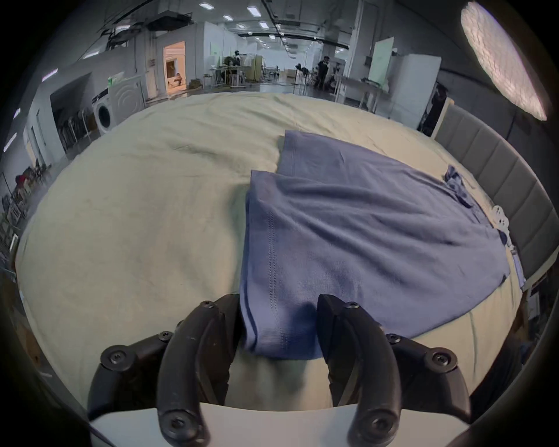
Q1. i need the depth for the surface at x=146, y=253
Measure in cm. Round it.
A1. 12 cm

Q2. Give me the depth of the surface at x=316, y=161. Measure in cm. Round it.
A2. 22 cm

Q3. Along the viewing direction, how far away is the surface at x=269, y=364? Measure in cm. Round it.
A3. 9 cm

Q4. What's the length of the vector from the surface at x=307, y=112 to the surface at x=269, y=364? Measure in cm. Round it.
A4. 56 cm

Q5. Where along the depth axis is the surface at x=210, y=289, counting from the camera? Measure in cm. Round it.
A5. 11 cm

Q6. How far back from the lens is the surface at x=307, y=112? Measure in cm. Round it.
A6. 42 cm

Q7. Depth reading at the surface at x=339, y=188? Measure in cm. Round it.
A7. 19 cm

